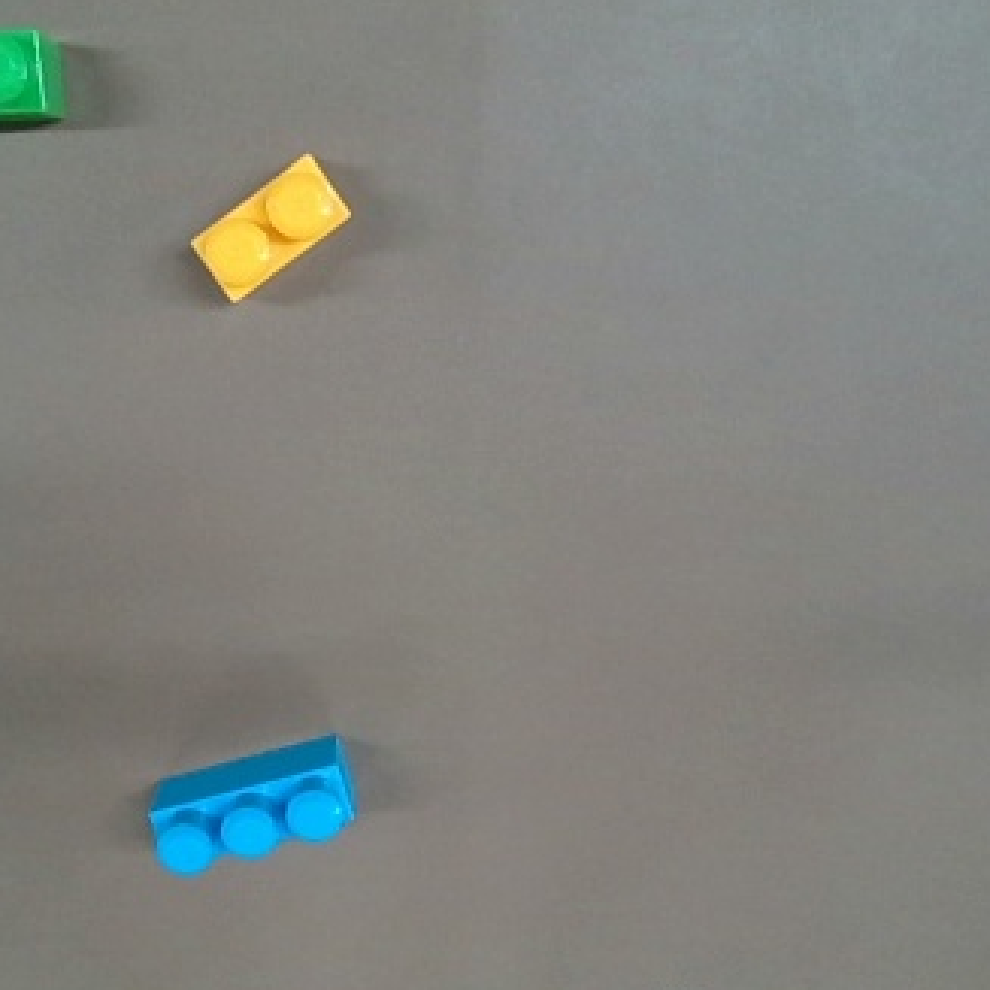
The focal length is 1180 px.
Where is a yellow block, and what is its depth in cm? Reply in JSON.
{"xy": [298, 207], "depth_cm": 47.4}
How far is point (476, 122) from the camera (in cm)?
51.6
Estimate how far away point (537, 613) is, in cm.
58.4
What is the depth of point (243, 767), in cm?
58.7
